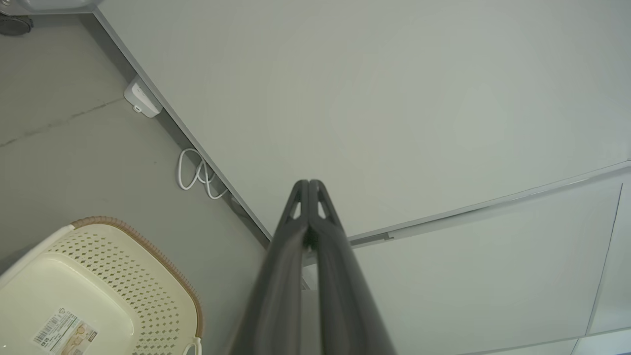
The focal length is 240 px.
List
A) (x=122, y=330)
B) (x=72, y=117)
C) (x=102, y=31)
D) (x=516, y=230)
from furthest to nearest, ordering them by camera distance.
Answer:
(x=516, y=230), (x=102, y=31), (x=72, y=117), (x=122, y=330)

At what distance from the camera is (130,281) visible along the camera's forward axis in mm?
431

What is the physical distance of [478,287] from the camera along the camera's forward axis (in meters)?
1.020

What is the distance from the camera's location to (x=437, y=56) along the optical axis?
21.89 inches

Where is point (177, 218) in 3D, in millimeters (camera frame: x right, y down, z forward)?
(-375, 133, 649)

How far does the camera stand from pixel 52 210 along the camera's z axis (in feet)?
1.324

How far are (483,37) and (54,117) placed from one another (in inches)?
36.53

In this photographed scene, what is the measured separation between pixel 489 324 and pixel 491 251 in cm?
59.9

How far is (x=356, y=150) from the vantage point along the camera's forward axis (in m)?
0.700

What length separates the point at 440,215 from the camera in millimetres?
823

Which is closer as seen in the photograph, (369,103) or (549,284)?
(369,103)

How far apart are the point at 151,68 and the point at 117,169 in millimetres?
267

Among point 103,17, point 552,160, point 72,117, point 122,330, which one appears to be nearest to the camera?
point 122,330

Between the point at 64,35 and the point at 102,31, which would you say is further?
the point at 102,31

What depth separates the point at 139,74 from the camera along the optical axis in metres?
0.604

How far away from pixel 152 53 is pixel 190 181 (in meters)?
0.361

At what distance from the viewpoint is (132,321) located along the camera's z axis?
0.450m

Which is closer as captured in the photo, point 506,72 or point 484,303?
point 506,72

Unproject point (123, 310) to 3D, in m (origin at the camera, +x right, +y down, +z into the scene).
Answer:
(-0.371, 0.275, 0.444)

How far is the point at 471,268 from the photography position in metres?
0.958

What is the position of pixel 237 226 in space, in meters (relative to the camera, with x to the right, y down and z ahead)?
(-0.281, 0.207, 0.867)

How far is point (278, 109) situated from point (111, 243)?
0.454 meters

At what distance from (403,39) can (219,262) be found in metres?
0.792
